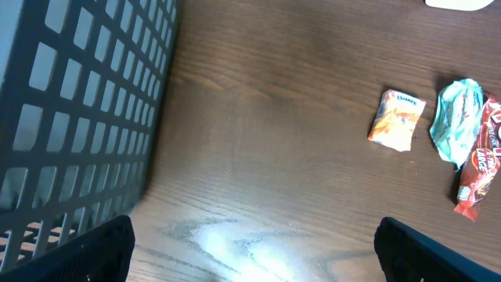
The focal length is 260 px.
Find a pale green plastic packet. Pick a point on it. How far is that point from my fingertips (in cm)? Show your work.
Where the fingertips would meet: pixel (249, 231), depth ≈ 9.5 cm
Pale green plastic packet: pixel (455, 129), depth ≈ 33.0 cm
Ahead = object depth − fingertip depth = 33.0 − 9.5 = 23.5 cm
Right of the fingertips ≈ 26.7 cm
Down from the fingertips ≈ -4.9 cm
Total distance = √(ahead² + right² + down²) = √(23.5² + 26.7² + (-4.9)²) = 35.9 cm
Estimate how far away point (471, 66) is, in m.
0.372
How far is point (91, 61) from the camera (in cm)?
18.4
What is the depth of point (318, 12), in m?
0.387
